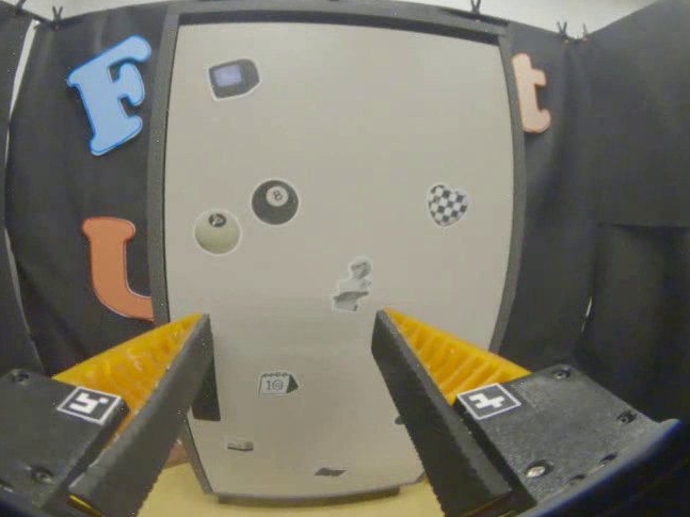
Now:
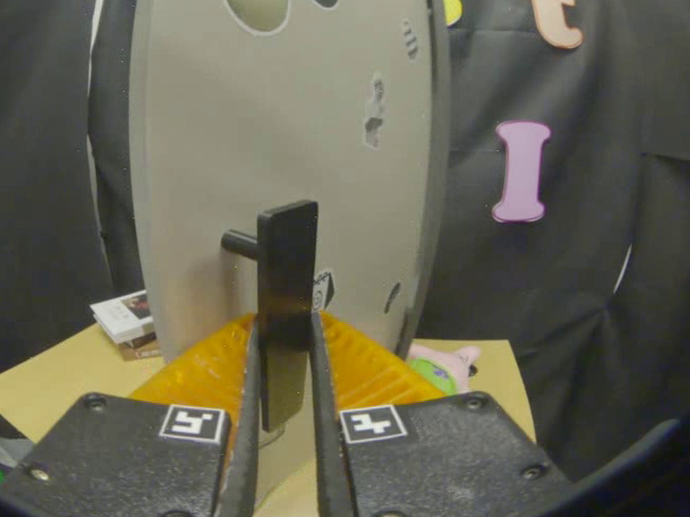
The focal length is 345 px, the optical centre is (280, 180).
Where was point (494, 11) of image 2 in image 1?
hidden
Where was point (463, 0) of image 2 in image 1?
hidden
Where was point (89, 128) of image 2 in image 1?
[6, 219]
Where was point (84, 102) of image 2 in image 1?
[0, 183]
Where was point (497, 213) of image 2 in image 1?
hidden
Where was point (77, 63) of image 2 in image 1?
out of view
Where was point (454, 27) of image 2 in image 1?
hidden
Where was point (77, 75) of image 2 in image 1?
out of view
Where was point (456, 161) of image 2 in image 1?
hidden
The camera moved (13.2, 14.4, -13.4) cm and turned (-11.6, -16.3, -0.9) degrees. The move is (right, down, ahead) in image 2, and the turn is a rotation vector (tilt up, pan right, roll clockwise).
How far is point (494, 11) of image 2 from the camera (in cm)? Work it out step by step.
Match in image 1: hidden, so can't triangulate
Estimated depth ≈ 69.8 cm
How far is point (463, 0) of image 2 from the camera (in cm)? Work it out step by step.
Match in image 1: hidden, so can't triangulate
Estimated depth ≈ 72.6 cm
